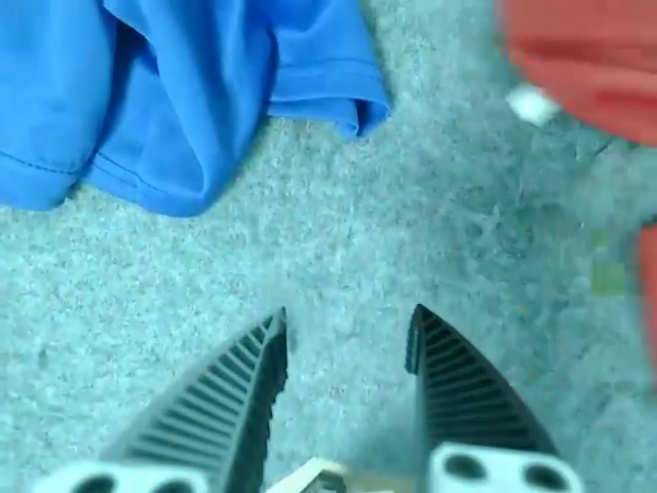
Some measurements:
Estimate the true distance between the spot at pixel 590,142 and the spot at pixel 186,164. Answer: 20.7 centimeters
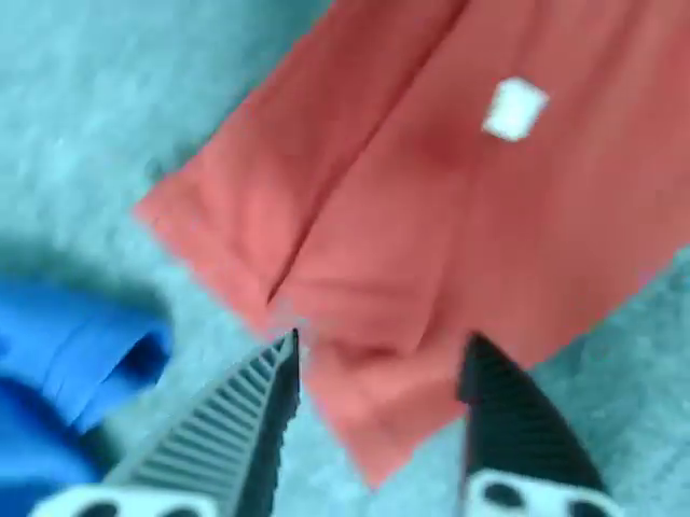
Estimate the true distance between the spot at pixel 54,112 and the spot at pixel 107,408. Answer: 11.0 centimeters
